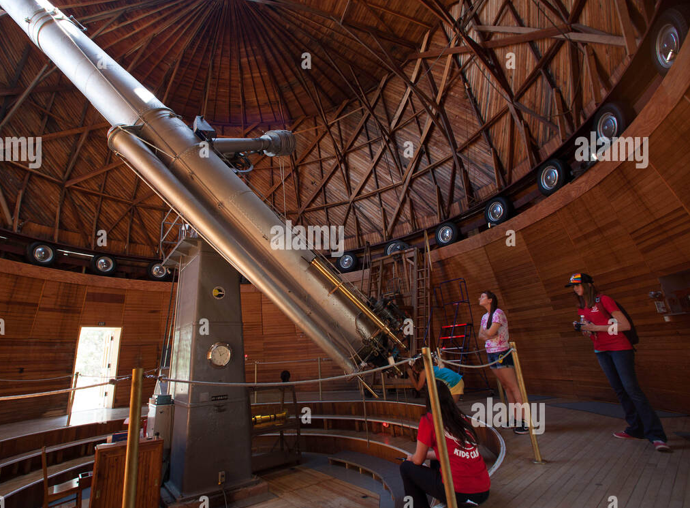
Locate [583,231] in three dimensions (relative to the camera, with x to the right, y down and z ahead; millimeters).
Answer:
(4116, -363, 6339)

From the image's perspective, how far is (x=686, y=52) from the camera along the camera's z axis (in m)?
3.92

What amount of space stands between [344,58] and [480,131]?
213 inches

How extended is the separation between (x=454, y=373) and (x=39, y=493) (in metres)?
6.08

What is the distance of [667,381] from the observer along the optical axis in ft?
18.1

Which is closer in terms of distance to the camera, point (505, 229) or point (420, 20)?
point (505, 229)

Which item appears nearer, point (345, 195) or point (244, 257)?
point (244, 257)

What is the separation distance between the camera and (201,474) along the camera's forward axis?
397 cm

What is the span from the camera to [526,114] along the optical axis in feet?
27.0

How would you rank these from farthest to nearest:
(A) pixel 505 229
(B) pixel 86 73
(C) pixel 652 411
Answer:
(A) pixel 505 229, (B) pixel 86 73, (C) pixel 652 411

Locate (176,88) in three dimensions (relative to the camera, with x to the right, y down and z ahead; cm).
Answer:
(-628, -604, 1165)

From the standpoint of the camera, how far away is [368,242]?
41.8 ft

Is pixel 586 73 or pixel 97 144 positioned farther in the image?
pixel 97 144

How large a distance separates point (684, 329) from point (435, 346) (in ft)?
17.5

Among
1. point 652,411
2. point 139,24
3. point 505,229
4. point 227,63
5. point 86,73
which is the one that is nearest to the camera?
point 652,411

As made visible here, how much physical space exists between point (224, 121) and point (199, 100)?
126cm

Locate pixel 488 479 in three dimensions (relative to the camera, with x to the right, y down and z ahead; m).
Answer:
(1.04, 1.68, 2.48)

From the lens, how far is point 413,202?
11664 millimetres

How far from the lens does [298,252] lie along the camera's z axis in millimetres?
3978

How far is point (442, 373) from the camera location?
2982 millimetres

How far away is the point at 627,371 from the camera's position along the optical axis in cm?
366

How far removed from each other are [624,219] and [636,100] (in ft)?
5.80

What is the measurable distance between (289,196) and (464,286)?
8.07 metres
